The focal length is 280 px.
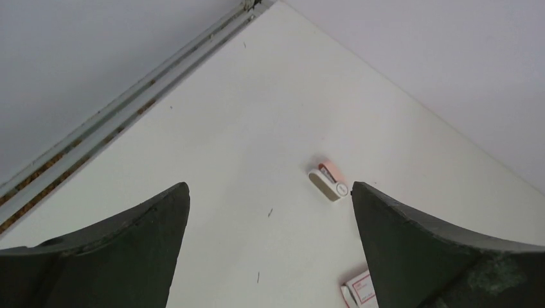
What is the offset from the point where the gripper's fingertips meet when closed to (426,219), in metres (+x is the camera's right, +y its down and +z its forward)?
(0.054, 0.004, -0.056)

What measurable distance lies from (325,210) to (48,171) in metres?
0.364

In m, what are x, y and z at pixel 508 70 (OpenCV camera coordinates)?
(0.422, -0.156, 0.495)

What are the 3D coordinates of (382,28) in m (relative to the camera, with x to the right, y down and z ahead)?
(0.215, -0.255, 0.548)

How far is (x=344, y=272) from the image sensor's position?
0.390 m

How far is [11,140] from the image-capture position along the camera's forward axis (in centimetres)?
30.0

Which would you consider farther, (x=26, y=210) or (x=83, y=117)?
(x=83, y=117)

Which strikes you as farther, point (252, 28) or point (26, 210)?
point (252, 28)

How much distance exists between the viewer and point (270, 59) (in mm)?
507

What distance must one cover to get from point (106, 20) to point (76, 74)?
2.87 inches

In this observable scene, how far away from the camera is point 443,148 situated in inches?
22.57

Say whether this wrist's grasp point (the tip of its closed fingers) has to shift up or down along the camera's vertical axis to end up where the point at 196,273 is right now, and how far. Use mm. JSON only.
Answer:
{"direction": "down", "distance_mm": 122}

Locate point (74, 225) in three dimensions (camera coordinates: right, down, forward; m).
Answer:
(-0.223, 0.077, 0.306)

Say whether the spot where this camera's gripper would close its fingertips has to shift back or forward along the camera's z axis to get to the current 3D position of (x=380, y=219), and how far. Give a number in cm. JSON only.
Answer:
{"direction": "back", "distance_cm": 3.8}

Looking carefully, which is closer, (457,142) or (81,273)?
(81,273)

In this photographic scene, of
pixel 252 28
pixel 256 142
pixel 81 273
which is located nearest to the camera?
pixel 81 273

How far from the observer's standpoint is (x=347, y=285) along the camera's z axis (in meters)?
0.383

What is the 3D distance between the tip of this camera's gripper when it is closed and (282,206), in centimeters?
25.6

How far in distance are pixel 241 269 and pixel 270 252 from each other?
0.147ft

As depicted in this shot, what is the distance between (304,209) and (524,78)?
1.530 feet

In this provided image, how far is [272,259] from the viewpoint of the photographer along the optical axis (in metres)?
0.364

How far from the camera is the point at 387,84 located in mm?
595

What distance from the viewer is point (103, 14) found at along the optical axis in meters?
0.302

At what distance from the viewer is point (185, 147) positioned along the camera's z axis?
386 mm

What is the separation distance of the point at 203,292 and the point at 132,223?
10.73 inches

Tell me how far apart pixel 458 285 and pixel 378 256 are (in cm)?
4.9

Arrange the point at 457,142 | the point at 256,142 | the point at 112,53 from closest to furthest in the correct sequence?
1. the point at 112,53
2. the point at 256,142
3. the point at 457,142
